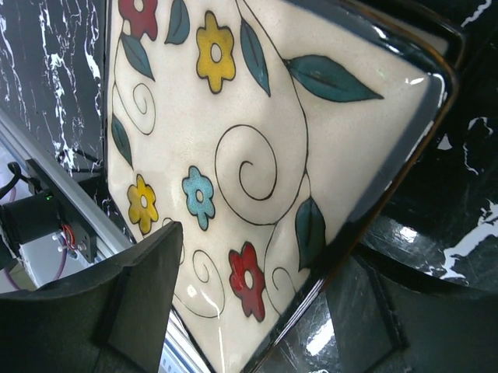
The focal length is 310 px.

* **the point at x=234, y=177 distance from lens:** 160 mm
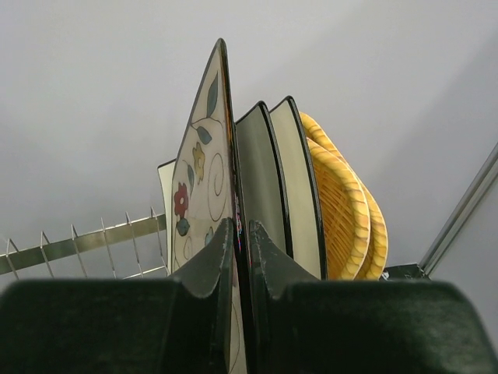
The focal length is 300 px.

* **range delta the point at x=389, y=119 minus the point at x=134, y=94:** 129 mm
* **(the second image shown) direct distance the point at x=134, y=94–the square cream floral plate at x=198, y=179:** 279 mm
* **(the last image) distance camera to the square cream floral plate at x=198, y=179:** 196 mm
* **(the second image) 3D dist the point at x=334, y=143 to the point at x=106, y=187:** 395 mm
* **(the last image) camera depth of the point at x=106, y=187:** 486 mm
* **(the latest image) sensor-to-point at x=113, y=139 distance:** 442 mm
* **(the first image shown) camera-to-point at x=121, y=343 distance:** 81 mm
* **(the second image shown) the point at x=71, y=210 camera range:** 496 mm
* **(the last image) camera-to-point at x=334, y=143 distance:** 545 mm
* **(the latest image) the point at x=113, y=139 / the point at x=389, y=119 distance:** 465 mm
